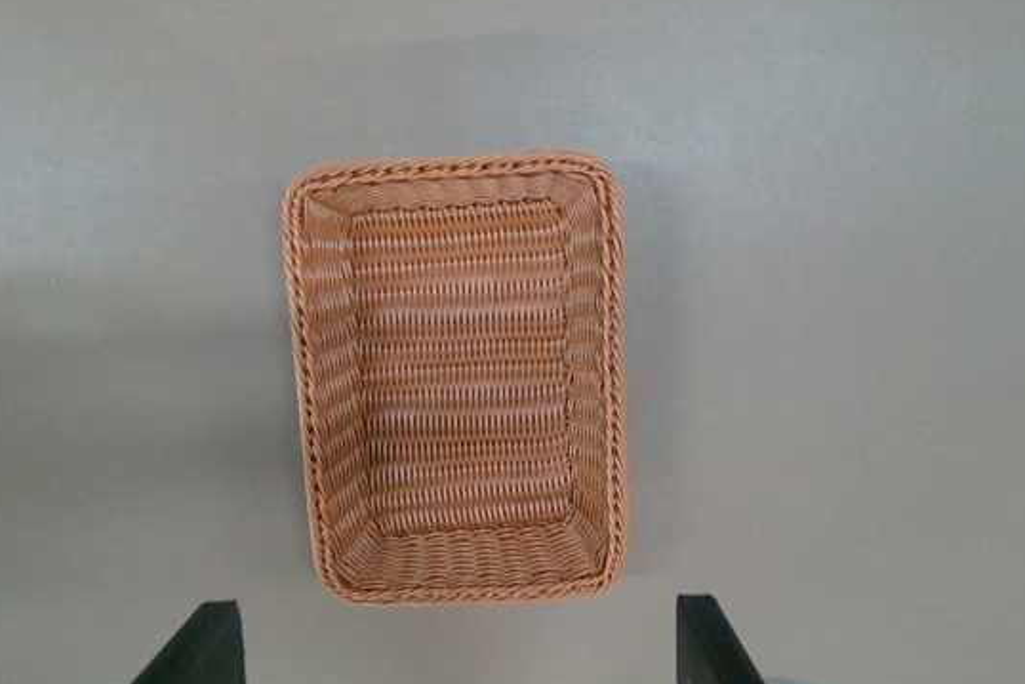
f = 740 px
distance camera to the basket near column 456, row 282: 59.8 cm
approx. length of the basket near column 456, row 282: 34.0 cm
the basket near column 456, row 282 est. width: 24.1 cm
